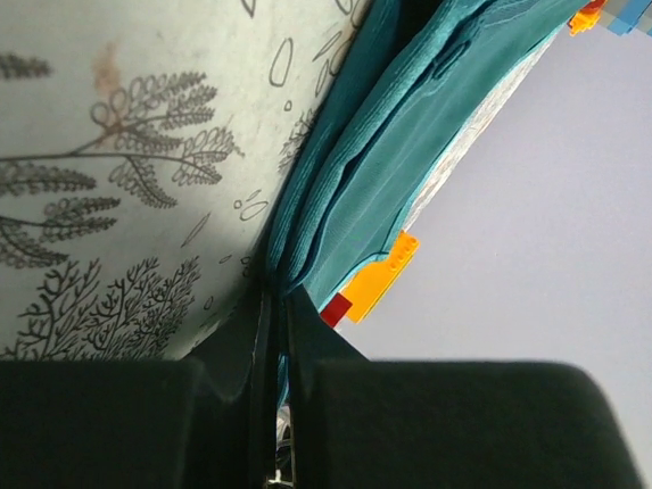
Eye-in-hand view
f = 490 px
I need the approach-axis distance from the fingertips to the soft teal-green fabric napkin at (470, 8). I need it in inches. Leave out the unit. 0.3
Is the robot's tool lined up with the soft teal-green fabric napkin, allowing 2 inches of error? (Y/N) N
